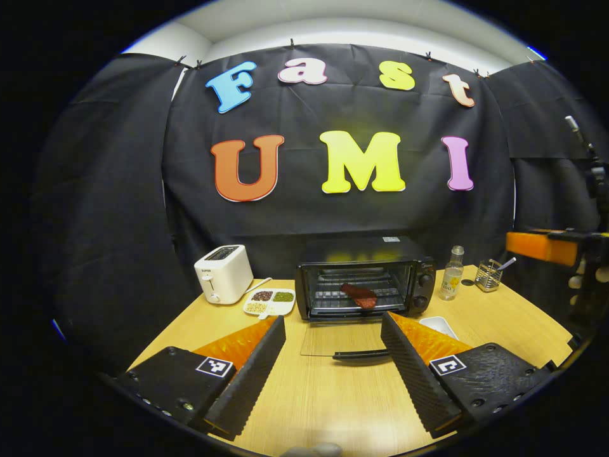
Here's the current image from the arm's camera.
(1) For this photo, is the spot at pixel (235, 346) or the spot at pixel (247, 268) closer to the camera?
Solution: spot at pixel (235, 346)
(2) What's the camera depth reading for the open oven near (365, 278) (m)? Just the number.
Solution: 0.602
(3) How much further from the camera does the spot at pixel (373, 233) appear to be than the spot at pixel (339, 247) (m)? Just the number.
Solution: 0.220
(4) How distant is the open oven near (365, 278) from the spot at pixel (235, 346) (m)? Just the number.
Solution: 0.568
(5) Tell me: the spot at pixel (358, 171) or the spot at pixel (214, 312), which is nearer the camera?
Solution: spot at pixel (214, 312)
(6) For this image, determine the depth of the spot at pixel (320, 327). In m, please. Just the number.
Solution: 0.476
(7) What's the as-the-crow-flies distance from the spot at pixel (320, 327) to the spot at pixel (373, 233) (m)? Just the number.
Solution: 0.472
